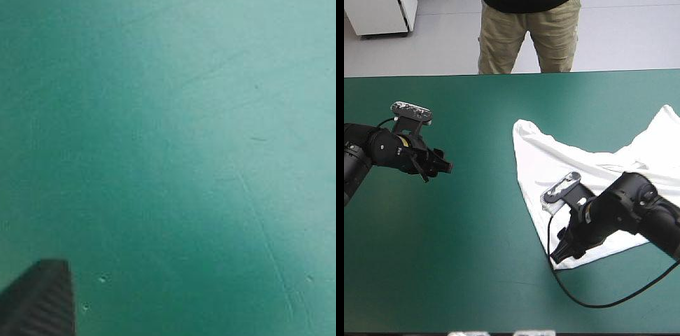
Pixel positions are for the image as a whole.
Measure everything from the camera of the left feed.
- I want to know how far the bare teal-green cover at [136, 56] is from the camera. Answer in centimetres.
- 28.6 centimetres
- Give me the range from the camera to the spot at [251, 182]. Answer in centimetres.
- 27.3 centimetres
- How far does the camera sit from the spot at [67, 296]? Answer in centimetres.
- 11.8 centimetres
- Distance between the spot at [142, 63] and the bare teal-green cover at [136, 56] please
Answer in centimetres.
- 0.5 centimetres
